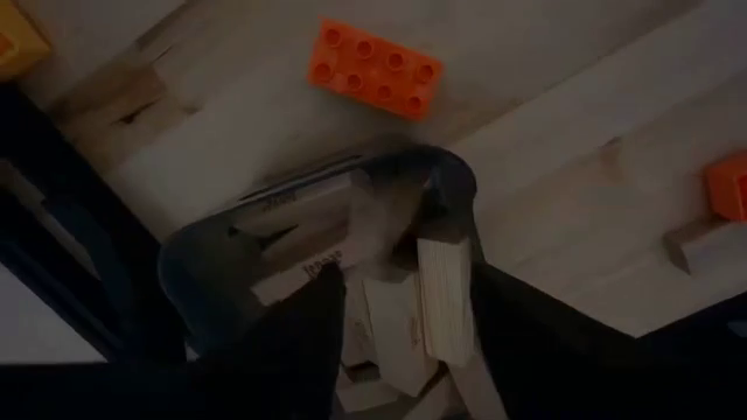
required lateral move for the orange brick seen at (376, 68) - Left
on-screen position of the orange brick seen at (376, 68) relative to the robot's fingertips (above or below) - Above
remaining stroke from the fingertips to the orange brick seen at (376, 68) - 10.6 centimeters
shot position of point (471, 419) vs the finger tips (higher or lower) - Lower
